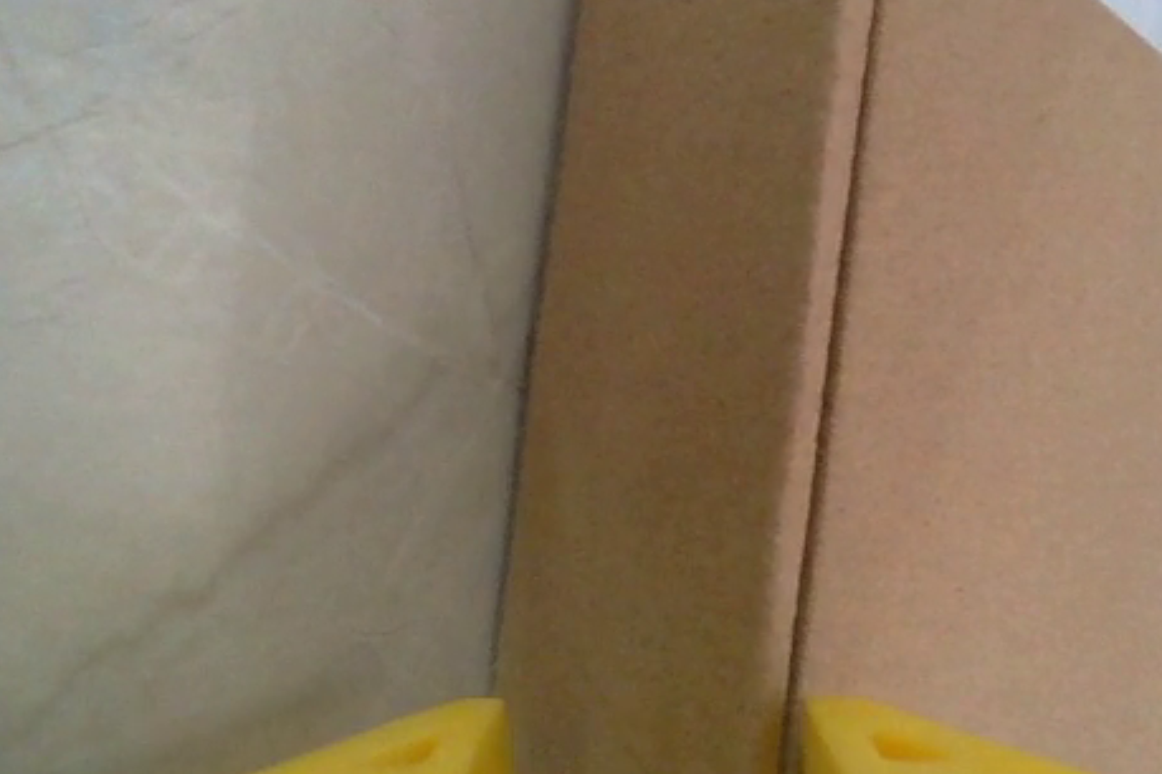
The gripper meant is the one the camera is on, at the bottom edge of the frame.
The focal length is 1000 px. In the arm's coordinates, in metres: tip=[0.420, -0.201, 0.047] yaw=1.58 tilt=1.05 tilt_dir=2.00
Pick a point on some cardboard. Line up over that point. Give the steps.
Cardboard: pixel (945, 360)
Where the gripper would land: (649, 751)
Error right in the picture ≈ 0.025 m
Error up in the picture ≈ 0.036 m
Picture right, in the arm's axes = (cos(yaw), sin(yaw)) = (cos(1.58), sin(1.58)) = (-0.009, 1.000)
Picture up, in the arm's axes = (-sin(yaw), cos(yaw)) = (-1.000, -0.009)
Move = error right * picture right + error up * picture up = 0.025 * (-0.009, 1.000) + 0.036 * (-1.000, -0.009) = (-0.036, 0.025) m
Goal = tip + move = (0.420, -0.201) + (-0.036, 0.025) = (0.384, -0.176) m
Distance to move = sqrt((-0.036)^2 + 0.025^2) = 0.044 m
Lined up before the move (within 0.02 m)? 0.044 >= 0.02, so no
